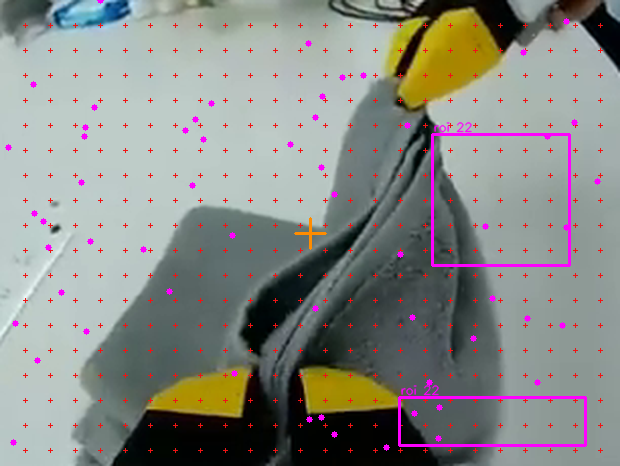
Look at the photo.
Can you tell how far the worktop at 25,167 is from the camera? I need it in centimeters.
37.4
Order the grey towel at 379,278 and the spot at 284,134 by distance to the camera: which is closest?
grey towel at 379,278
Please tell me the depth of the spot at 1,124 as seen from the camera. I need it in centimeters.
43.9
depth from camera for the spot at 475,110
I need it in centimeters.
41.2
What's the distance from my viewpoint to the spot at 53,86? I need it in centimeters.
49.7
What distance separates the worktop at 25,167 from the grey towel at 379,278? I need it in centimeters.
40.2
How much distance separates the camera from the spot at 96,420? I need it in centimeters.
20.8
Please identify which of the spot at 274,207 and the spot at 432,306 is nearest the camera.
spot at 432,306
